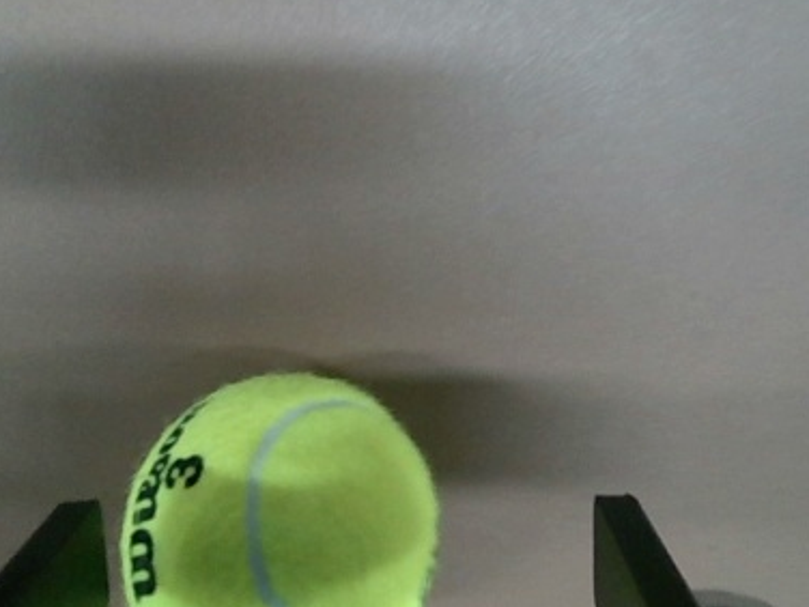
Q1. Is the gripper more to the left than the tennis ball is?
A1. no

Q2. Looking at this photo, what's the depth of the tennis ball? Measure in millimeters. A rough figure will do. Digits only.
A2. 151

